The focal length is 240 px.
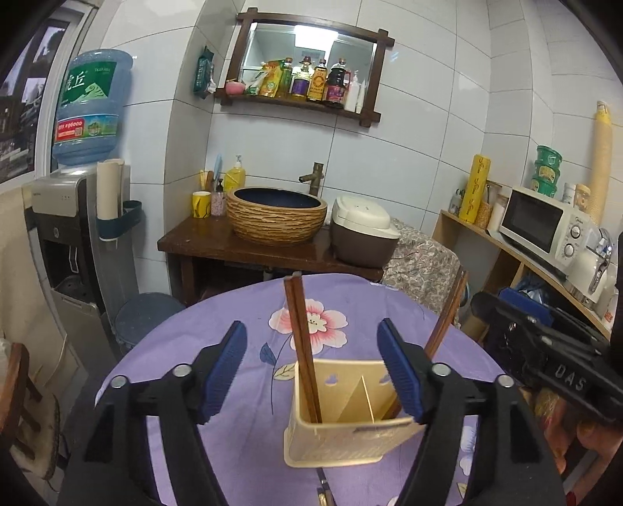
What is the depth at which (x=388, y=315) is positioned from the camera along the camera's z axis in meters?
0.54

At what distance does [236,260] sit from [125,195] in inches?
19.55

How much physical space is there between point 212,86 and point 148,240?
0.63m

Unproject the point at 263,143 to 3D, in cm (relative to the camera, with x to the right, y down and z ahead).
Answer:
(-22.7, -54.9, 100.0)

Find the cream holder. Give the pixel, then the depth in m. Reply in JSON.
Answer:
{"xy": [343, 412], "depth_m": 0.238}

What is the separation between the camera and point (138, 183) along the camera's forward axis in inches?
25.58

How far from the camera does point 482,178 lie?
912mm

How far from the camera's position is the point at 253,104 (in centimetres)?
91.2

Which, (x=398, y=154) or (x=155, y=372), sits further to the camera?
(x=398, y=154)

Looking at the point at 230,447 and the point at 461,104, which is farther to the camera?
the point at 461,104

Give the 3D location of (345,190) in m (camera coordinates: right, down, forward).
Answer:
(0.164, -0.347, 1.134)

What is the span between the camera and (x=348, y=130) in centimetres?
100.2

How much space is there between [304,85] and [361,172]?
501 mm

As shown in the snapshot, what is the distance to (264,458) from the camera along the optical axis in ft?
0.71

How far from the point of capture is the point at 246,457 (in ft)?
0.70

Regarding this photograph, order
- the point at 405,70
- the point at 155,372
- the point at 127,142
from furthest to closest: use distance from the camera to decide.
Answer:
the point at 405,70 > the point at 127,142 > the point at 155,372

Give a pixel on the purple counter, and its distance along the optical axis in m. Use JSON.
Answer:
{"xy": [233, 408], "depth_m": 0.276}

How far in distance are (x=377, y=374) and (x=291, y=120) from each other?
1.08m

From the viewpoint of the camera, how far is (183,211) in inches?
34.32
